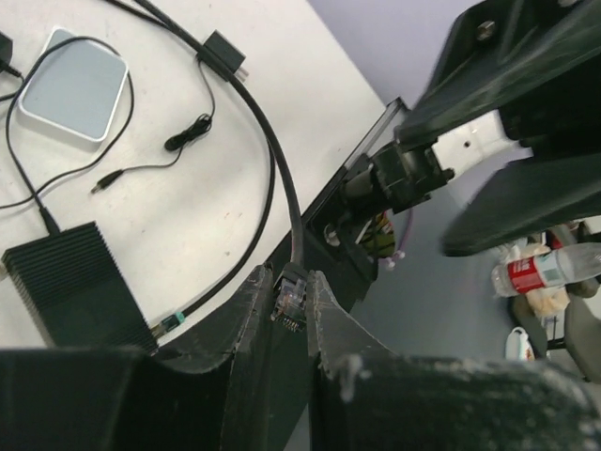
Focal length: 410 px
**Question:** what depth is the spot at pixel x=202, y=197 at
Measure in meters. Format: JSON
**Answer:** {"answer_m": 0.436}

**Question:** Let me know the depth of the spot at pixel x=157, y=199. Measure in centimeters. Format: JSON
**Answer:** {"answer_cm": 40.2}

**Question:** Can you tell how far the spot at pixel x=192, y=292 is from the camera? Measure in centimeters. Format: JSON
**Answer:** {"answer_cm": 39.4}

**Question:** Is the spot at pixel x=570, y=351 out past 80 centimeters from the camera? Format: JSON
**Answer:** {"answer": true}

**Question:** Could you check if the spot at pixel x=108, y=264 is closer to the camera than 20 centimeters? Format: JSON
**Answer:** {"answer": false}

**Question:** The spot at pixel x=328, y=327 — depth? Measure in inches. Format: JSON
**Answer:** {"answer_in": 3.5}

